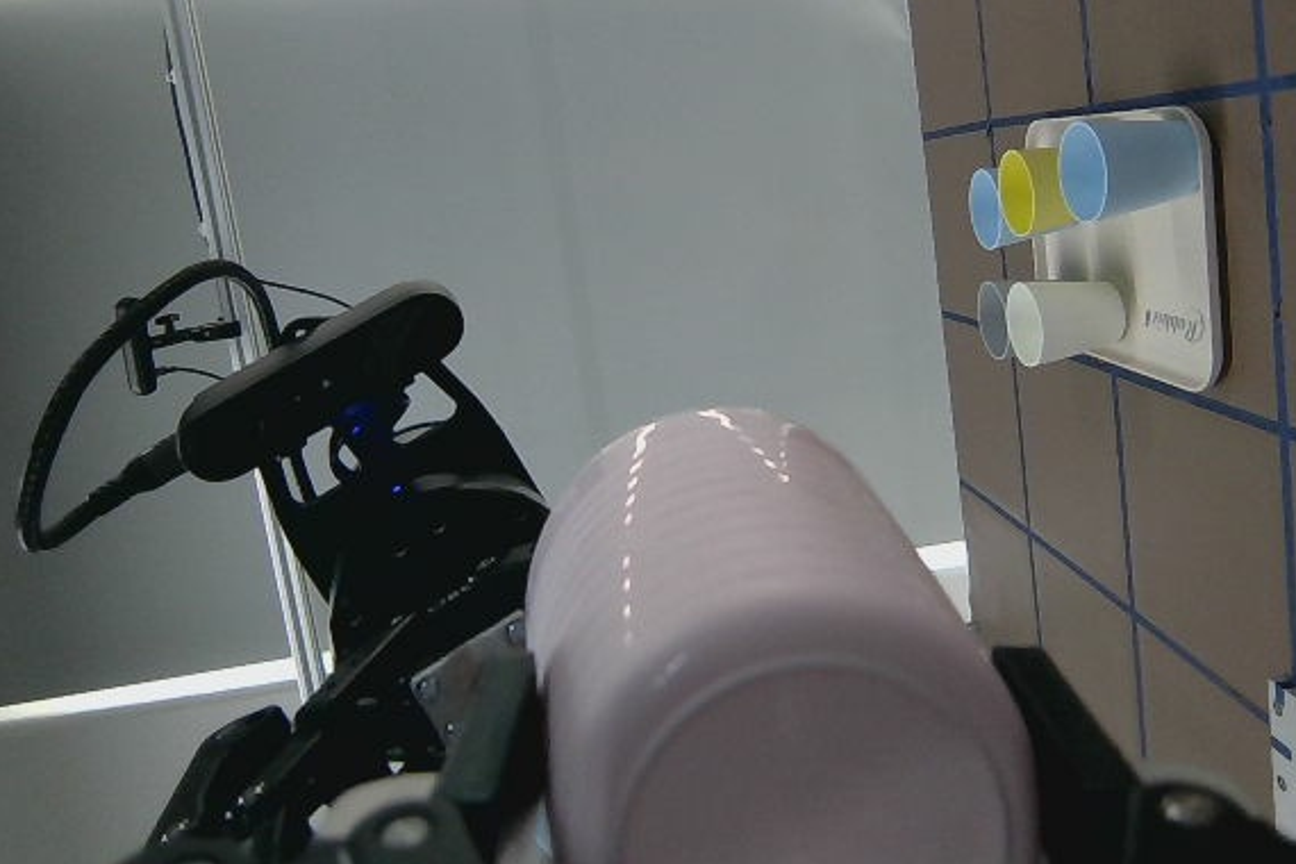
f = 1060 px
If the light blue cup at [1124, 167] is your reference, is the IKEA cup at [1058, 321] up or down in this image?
down
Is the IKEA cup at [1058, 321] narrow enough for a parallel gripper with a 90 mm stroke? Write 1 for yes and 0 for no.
1
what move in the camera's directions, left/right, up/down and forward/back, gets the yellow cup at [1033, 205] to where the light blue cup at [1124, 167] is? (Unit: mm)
20 mm right, 13 mm up and 138 mm back
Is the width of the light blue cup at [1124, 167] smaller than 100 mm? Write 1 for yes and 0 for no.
1
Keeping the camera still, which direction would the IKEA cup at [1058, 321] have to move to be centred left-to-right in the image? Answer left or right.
left
